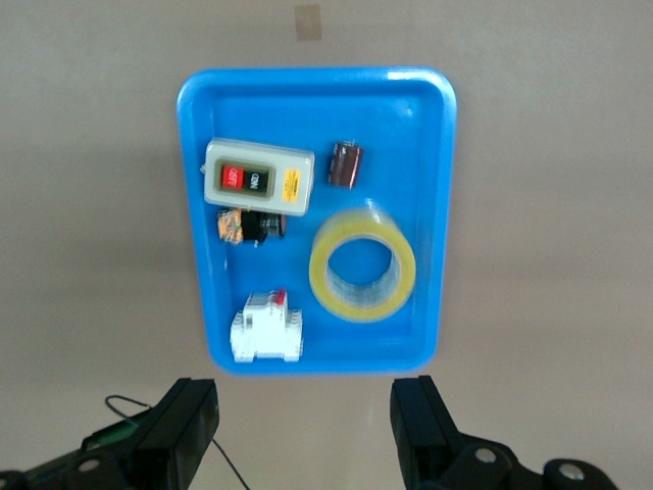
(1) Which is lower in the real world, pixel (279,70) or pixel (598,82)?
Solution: pixel (598,82)
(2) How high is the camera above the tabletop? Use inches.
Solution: 16.5 inches
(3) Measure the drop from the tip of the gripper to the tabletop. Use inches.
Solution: 11.2 inches
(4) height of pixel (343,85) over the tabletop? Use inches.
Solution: 0.7 inches
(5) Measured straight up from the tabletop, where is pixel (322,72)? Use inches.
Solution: 0.8 inches
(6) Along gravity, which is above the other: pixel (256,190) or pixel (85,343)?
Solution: pixel (256,190)
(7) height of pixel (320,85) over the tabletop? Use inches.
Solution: 0.7 inches
